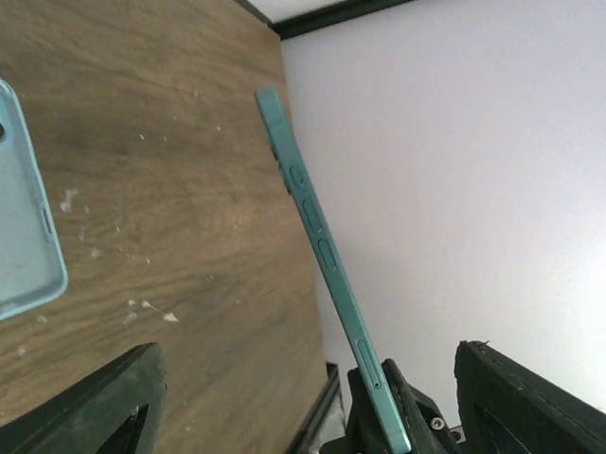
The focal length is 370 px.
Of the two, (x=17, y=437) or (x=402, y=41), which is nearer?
(x=17, y=437)

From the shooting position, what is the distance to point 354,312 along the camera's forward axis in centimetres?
12.9

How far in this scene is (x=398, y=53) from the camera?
702 millimetres

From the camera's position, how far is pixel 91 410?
63mm

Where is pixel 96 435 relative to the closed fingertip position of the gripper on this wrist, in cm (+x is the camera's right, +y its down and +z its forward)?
(-3.7, 0.1, -3.1)

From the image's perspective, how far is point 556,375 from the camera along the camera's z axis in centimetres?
68.4

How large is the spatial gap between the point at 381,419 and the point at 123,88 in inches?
13.95

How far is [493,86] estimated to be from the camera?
654mm

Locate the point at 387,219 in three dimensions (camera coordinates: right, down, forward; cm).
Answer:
(16.4, -2.1, 75.2)

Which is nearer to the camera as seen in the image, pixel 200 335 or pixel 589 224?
pixel 200 335

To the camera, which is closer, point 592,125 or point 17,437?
point 17,437

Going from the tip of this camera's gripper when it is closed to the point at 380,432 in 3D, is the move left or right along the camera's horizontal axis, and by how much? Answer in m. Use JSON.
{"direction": "right", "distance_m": 0.029}

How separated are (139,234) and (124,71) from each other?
0.511ft

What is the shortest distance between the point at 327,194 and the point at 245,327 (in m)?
0.373

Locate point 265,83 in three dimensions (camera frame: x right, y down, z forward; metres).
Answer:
(-0.071, -0.252, 0.636)

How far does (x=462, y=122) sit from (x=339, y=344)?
1.714 ft

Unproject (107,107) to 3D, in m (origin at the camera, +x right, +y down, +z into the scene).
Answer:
(-0.178, -0.110, 0.328)

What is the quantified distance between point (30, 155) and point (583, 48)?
30.44 inches

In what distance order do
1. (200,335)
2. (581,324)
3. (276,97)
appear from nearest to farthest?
(276,97) < (200,335) < (581,324)

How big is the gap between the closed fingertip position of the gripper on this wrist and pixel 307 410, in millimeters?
646

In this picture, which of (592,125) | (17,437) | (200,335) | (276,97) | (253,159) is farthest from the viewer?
(592,125)

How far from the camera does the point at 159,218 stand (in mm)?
375

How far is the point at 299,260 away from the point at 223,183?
0.261 m

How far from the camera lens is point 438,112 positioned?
0.691 meters

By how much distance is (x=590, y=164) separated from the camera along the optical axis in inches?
24.37

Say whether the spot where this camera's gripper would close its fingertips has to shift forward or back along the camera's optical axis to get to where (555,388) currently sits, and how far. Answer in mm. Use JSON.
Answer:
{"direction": "back", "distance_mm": 30}

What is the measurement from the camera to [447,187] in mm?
705
